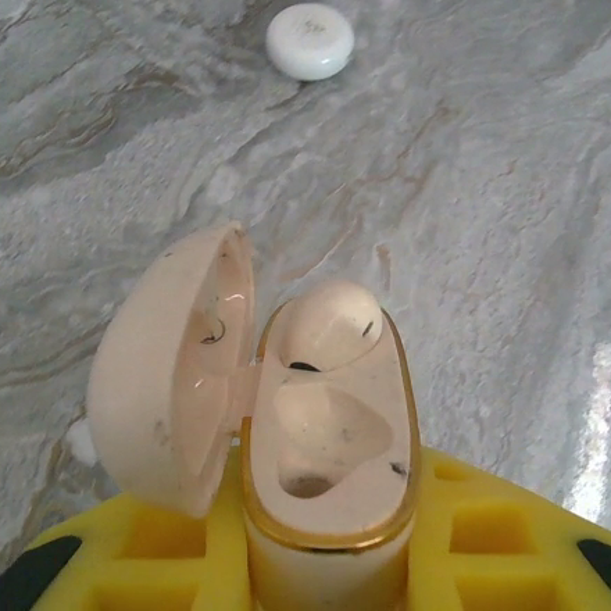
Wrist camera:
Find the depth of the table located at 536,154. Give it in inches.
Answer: About 11.4 in
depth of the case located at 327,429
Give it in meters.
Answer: About 0.071 m
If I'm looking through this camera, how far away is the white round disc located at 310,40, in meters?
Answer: About 0.297 m
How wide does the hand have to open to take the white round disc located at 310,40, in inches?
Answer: About 2.0 in
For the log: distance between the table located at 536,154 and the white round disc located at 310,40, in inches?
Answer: About 5.4 in
